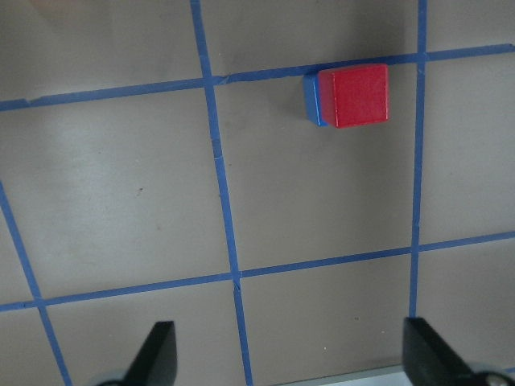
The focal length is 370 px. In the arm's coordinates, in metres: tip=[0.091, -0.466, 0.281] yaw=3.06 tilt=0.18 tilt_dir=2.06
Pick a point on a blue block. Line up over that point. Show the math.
Blue block: pixel (311, 96)
Going straight down, the gripper lands at: (245, 181)
Error right in the image ≈ 0.069 m
Error up in the image ≈ 0.095 m
Image right, in the arm's axes = (cos(yaw), sin(yaw)) = (cos(3.06), sin(3.06)) = (-0.997, 0.082)
Image up, in the arm's axes = (-sin(yaw), cos(yaw)) = (-0.082, -0.997)
Move = error right × image right + error up × image up = 0.069 × (-0.997, 0.082) + 0.095 × (-0.082, -0.997) = (-0.077, -0.089) m
Goal = tip + move = (0.091, -0.466) + (-0.077, -0.089) = (0.014, -0.555) m
Distance to move = √((-0.077)² + (-0.089)²) = 0.118 m
Lined up to begin with (within 0.02 m)? 0.118 ≥ 0.02, so no
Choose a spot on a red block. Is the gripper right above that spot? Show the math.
Red block: pixel (352, 92)
Going straight down, the gripper lands at: (245, 181)
Error right in the image ≈ 0.091 m
Error up in the image ≈ 0.098 m
Image right, in the arm's axes = (cos(yaw), sin(yaw)) = (cos(3.06), sin(3.06)) = (-0.997, 0.082)
Image up, in the arm's axes = (-sin(yaw), cos(yaw)) = (-0.082, -0.997)
Move = error right × image right + error up × image up = 0.091 × (-0.997, 0.082) + 0.098 × (-0.082, -0.997) = (-0.099, -0.090) m
Goal = tip + move = (0.091, -0.466) + (-0.099, -0.090) = (-0.008, -0.556) m
Distance to move = √((-0.099)² + (-0.090)²) = 0.134 m
Lined up (within 0.02 m)? 0.134 ≥ 0.02, so no
